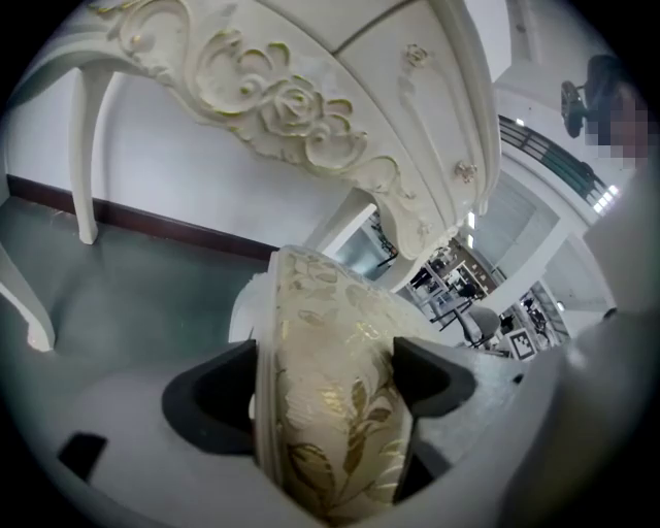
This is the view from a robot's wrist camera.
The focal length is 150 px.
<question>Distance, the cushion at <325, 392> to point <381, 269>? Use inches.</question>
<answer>82.5</answer>
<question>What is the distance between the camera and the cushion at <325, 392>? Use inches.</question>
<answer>3.0</answer>
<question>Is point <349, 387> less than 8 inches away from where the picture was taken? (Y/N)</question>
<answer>Y</answer>
